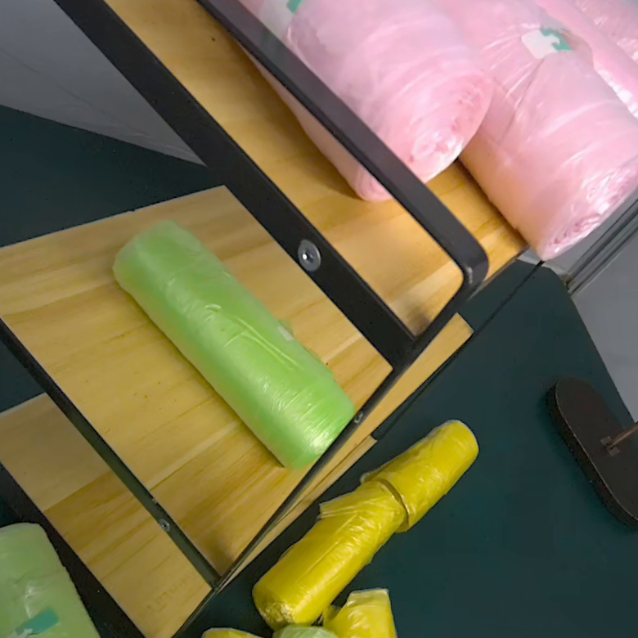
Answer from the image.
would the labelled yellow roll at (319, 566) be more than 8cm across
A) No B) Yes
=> A
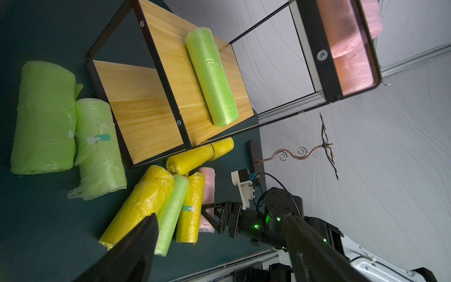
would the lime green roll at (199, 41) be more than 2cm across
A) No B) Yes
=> B
